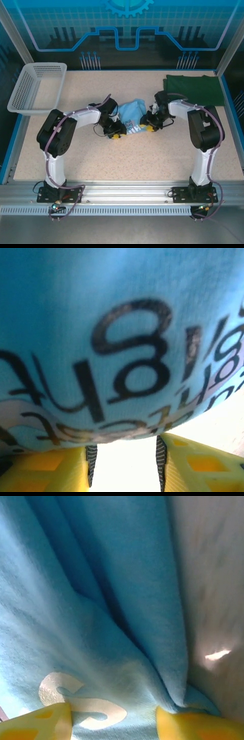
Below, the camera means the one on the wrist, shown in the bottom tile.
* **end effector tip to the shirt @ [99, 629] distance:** 3.9 cm
